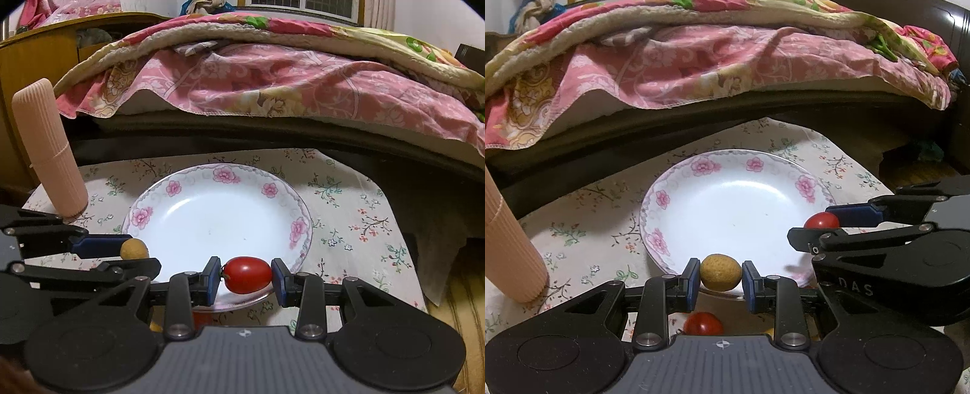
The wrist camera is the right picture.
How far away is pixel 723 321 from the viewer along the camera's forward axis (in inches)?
6.90

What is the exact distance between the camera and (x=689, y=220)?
24.1cm

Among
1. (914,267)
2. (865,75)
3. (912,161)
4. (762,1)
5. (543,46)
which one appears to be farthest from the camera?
(912,161)

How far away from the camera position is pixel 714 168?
11.13 inches

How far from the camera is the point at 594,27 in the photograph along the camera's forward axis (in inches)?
7.41

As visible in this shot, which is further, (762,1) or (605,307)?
(762,1)

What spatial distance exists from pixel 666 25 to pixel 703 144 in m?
0.165

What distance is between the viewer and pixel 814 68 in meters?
0.330

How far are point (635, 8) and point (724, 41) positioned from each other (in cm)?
12.1

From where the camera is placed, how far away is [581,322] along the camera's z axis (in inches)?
2.32

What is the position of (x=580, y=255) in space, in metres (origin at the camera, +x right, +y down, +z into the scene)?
(-0.148, 0.058, 0.211)

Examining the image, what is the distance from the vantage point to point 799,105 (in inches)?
14.49

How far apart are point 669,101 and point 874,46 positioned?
59.5 centimetres

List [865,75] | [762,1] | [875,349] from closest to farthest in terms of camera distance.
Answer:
[875,349]
[762,1]
[865,75]

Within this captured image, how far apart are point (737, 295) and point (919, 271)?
0.389 ft

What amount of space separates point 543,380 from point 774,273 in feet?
0.618

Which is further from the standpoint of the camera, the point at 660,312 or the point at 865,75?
the point at 865,75

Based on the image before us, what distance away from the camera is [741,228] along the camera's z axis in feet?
0.785

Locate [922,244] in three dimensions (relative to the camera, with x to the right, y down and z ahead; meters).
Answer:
(0.085, 0.019, 0.081)

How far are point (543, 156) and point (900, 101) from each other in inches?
30.69

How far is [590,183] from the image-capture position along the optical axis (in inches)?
10.42

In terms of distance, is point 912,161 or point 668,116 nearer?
point 668,116

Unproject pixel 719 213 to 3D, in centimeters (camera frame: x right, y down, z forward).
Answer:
(-0.8, 1.7, 25.1)
